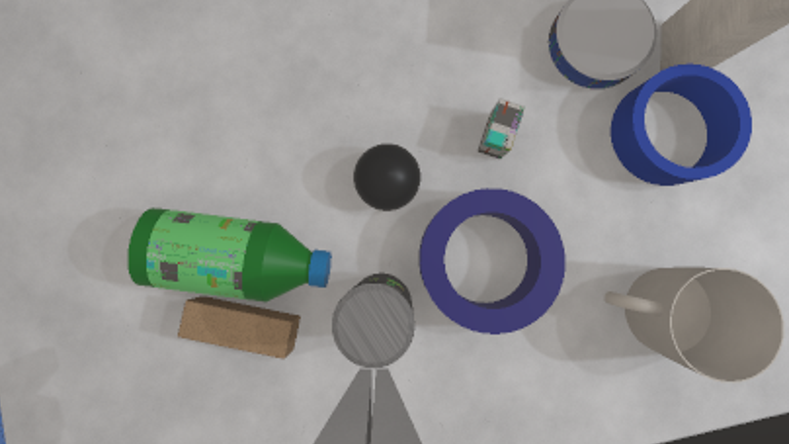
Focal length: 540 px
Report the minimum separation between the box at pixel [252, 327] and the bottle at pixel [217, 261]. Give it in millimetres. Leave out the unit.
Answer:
6
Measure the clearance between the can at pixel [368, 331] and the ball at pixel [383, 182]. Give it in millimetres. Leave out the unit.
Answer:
53
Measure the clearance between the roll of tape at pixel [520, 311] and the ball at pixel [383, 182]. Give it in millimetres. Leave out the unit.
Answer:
23
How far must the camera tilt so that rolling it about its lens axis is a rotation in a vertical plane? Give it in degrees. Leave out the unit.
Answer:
87
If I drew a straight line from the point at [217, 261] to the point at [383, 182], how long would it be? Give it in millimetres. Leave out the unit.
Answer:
142
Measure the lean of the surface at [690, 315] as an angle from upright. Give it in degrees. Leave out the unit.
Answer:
90
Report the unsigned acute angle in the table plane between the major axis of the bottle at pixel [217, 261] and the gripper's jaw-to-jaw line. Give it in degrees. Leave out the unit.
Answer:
6
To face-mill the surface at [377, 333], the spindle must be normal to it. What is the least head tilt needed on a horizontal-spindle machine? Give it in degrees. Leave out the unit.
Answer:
90
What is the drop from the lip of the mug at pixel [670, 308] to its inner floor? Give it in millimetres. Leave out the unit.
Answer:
84
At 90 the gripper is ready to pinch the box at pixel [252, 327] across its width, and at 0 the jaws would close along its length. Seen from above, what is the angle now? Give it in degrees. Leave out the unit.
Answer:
10
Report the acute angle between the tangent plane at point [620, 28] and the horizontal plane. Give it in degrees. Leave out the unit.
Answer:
0
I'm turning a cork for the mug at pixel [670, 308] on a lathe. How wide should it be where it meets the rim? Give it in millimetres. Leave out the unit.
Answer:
77
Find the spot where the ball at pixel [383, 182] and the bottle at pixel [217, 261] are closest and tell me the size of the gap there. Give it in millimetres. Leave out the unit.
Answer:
49
